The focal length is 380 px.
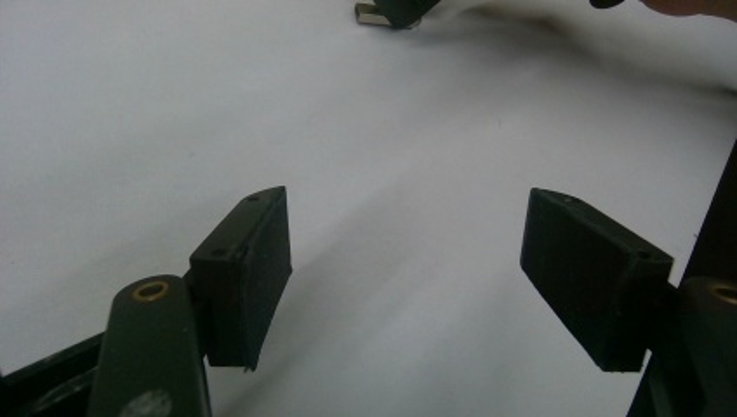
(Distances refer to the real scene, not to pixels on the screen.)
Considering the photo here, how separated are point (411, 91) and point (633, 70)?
19.0 cm

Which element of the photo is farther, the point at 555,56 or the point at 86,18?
the point at 555,56

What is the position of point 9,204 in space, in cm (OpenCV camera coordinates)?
(-11.7, -0.2, 12.2)

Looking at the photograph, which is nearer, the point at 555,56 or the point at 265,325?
the point at 265,325

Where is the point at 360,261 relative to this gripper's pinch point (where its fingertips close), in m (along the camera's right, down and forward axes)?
(-0.013, 0.018, 0.034)

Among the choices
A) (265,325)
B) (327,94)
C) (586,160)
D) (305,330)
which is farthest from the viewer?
(586,160)

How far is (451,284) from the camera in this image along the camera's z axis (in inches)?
5.99

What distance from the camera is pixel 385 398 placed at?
4.93 inches

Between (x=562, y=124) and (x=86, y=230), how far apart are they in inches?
9.28

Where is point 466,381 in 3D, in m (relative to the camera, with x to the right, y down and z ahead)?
(0.035, 0.062, 0.135)

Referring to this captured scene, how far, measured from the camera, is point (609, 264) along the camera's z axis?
73 mm

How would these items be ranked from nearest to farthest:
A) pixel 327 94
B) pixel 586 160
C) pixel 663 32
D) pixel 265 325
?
1. pixel 265 325
2. pixel 327 94
3. pixel 586 160
4. pixel 663 32

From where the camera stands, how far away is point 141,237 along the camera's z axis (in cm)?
12.8

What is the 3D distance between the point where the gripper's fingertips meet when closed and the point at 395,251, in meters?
0.043

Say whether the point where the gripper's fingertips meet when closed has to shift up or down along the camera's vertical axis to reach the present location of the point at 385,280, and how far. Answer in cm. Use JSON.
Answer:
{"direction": "down", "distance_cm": 2.6}

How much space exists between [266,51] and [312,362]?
0.470 feet

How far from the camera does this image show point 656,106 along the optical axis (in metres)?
0.257

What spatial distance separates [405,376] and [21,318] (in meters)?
0.119

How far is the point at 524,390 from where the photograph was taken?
14.0 centimetres

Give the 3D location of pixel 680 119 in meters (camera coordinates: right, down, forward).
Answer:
(0.215, -0.062, 0.258)

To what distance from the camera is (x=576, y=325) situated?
0.083m

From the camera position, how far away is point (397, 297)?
5.63 inches

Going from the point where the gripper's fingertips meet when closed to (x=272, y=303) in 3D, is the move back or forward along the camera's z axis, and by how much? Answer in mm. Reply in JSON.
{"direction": "back", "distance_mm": 26}

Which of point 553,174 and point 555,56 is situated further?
point 555,56

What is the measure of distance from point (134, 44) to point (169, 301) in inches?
5.92

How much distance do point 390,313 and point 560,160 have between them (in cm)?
13.4

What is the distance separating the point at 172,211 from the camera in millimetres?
135
